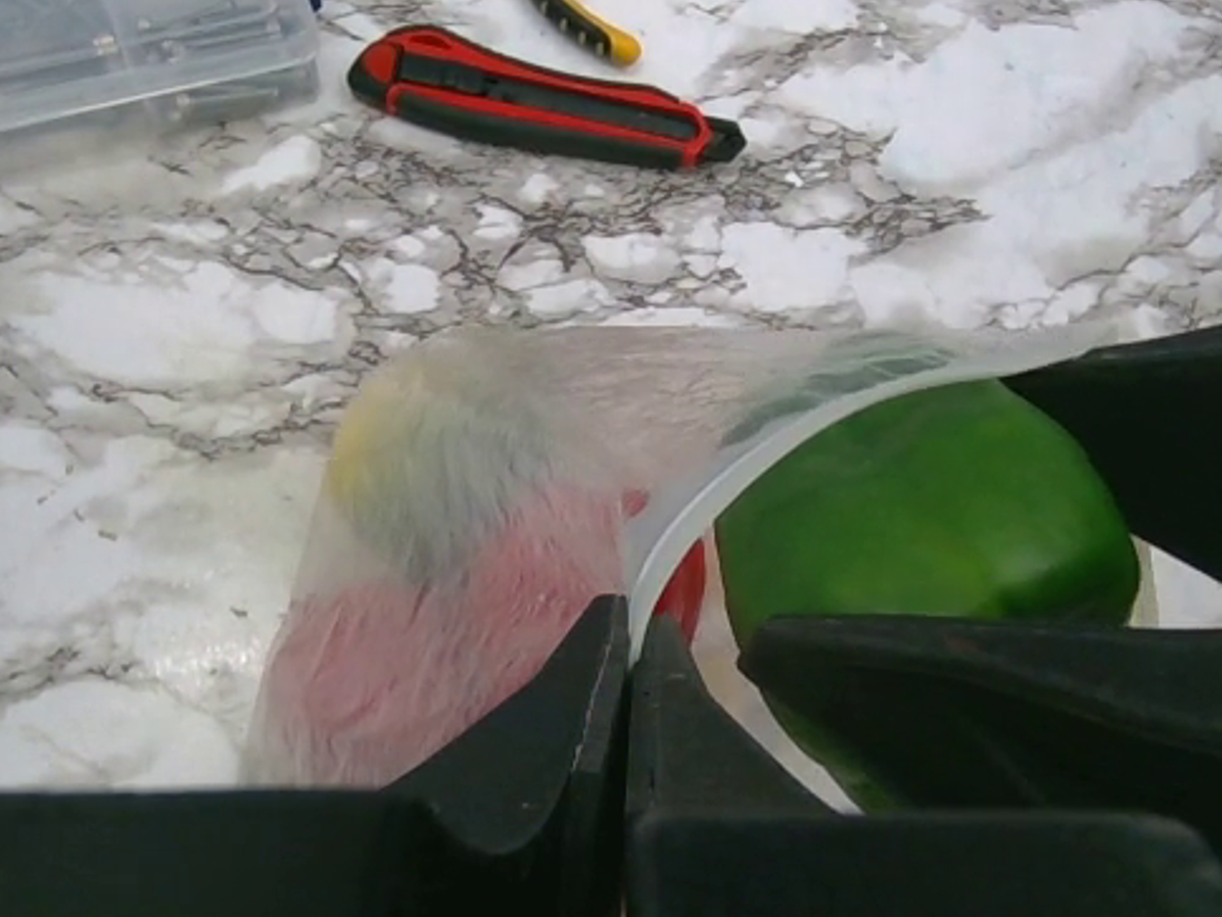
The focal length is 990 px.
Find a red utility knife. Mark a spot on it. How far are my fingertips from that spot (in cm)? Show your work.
Where the fingertips would meet: at (628, 637), depth ≈ 14.9 cm
Red utility knife: at (458, 89), depth ≈ 39.1 cm
Ahead = object depth - fingertip depth = 39.1 - 14.9 = 24.2 cm
Right of the fingertips ≈ -7.8 cm
Down from the fingertips ≈ -18.6 cm
Straight-line distance = √(ahead² + right² + down²) = √(24.2² + (-7.8)² + (-18.6)²) = 31.5 cm
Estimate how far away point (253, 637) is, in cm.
35.3
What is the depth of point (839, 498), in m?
0.17
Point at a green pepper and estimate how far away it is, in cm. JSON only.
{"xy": [948, 501], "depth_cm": 16.6}
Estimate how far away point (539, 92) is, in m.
0.40
